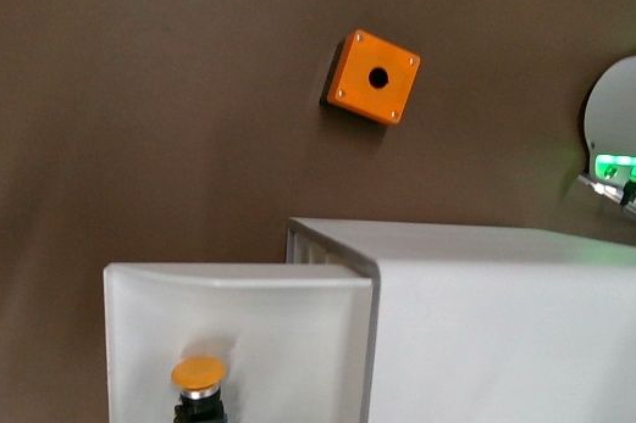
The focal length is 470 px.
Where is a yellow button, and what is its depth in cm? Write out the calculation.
Position in the image: (197, 373)
Endpoints: (172, 373), (225, 373)
Apparent span = 225 − 172 = 53 px
Actual span ≈ 3.7 cm
Distance = focal length × actual span ÷ apparent span = 470 × 3.7 ÷ 53 = 32.8 cm
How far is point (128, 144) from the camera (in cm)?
51.4
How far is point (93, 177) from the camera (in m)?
0.514
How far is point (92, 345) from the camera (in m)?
0.563
